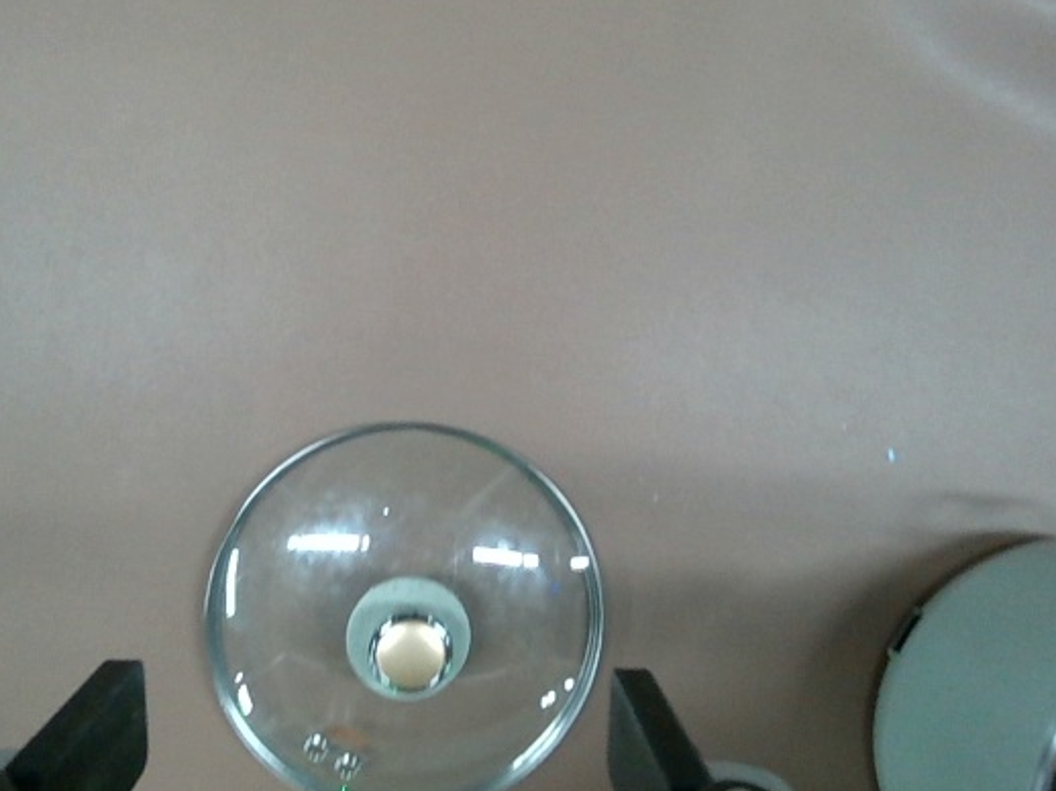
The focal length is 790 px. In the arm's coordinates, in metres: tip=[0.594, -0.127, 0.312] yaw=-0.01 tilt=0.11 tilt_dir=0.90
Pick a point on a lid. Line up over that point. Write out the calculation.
Lid: at (400, 506)
Going straight down, the gripper lands at: (377, 515)
Gap right in the picture ≈ 0.014 m
Gap up in the picture ≈ 0.005 m
Picture right, in the arm's axes = (cos(yaw), sin(yaw)) = (cos(-0.01), sin(-0.01)) = (1.000, -0.010)
Picture up, in the arm's axes = (-sin(yaw), cos(yaw)) = (0.010, 1.000)
Move = gap right × picture right + gap up × picture up = 0.014 × (1.000, -0.010) + 0.005 × (0.010, 1.000) = (0.014, 0.005) m
Goal = tip + move = (0.594, -0.127) + (0.014, 0.005) = (0.608, -0.122) m
Length of the move = √(0.014² + 0.005²) = 0.015 m
Lined up already (within 0.02 m)? 0.015 < 0.02, so yes
